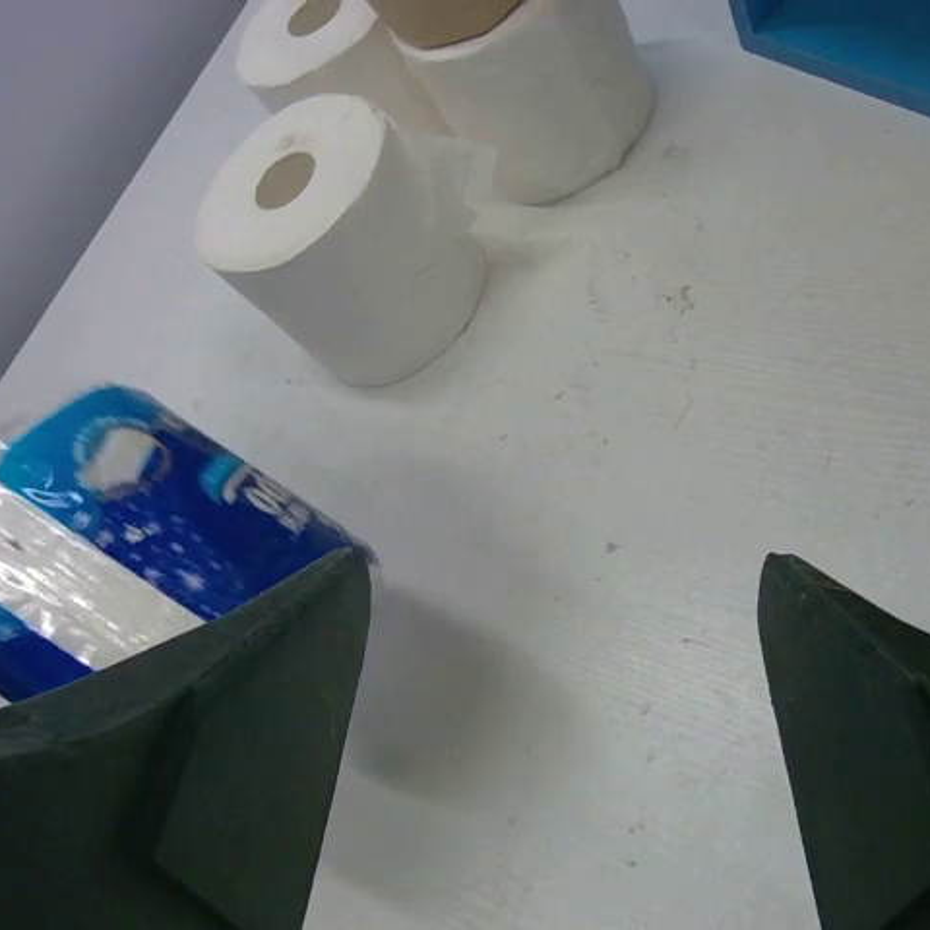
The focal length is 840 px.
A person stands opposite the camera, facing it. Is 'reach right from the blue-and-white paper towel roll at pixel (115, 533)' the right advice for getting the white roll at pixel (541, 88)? no
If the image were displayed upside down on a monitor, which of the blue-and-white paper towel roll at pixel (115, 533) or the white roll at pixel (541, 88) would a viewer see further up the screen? the blue-and-white paper towel roll
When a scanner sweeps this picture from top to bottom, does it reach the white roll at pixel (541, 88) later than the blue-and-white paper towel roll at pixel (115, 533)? no
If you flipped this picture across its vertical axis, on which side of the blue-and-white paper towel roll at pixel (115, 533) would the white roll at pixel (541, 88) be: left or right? left
